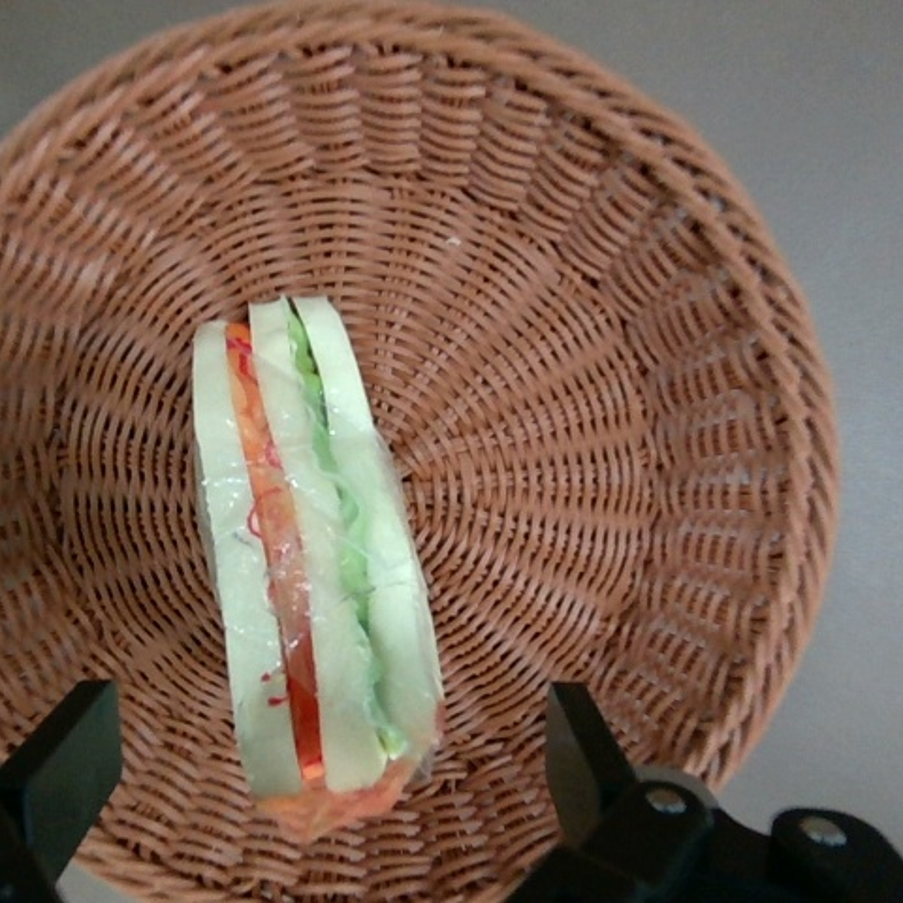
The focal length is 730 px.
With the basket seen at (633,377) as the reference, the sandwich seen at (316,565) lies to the left in the picture.
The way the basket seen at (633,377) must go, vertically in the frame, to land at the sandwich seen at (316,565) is down.
